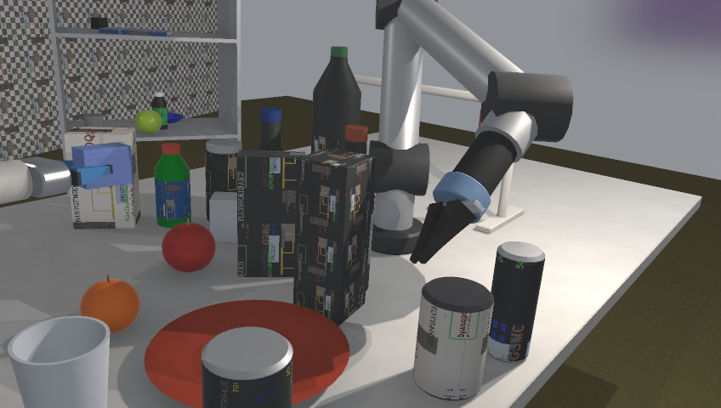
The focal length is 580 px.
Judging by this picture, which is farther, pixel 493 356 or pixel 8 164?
pixel 8 164

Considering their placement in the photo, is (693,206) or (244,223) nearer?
(244,223)

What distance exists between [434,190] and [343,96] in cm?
38.6

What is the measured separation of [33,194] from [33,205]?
328 millimetres

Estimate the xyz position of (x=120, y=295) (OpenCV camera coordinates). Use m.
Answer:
(-0.274, 0.104, 0.666)

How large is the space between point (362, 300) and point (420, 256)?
15.0 centimetres

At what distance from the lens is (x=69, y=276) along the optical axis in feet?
2.67

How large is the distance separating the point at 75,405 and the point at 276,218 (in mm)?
397

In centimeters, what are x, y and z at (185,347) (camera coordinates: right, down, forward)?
(-19.6, 16.0, 65.5)

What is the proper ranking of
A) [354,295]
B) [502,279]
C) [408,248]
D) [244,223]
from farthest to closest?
[408,248]
[244,223]
[354,295]
[502,279]

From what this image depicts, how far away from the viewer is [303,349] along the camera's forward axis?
0.67 m

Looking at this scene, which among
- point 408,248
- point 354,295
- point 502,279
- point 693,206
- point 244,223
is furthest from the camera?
point 693,206

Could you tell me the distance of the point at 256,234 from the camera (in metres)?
0.83

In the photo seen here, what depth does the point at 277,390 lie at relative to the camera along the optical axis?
1.522 ft

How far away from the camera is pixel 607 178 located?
150.8cm

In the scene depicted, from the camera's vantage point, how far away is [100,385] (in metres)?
0.48

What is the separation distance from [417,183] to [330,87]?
0.24 metres

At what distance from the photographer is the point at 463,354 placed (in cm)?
58.3

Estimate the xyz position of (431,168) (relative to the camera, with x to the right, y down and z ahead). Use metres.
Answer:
(0.182, -0.090, 1.498)

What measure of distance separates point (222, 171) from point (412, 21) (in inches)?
15.70

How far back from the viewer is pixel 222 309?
0.73 metres

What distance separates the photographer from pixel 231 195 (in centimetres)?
96.6

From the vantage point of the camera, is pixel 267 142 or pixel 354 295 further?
pixel 267 142
